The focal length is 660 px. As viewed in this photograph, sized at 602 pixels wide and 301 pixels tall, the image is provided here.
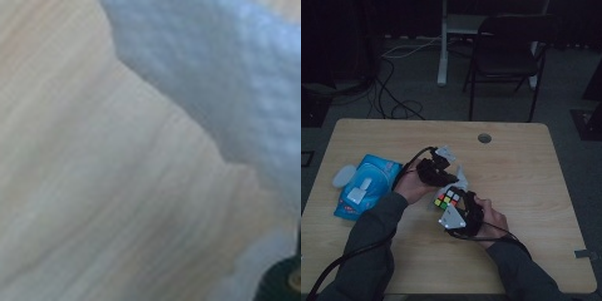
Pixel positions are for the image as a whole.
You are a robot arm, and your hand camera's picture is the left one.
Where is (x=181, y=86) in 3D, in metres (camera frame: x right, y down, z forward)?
(0.006, -0.012, 0.132)

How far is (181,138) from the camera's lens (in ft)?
0.692

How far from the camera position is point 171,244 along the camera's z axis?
0.198m

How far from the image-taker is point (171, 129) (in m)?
0.213

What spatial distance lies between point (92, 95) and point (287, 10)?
0.229ft

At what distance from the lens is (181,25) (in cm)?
11.7

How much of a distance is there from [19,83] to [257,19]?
13.1cm

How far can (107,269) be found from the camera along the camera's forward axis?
0.199 m

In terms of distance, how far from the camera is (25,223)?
0.208 metres

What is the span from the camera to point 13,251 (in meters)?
0.205

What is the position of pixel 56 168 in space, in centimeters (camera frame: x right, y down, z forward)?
(-2.6, 0.5, 21.3)

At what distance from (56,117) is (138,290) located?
0.061 m

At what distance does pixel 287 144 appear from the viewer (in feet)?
0.383

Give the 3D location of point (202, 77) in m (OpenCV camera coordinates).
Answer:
(0.010, -0.013, 0.124)

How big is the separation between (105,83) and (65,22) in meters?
0.027

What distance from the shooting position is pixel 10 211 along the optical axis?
0.210m
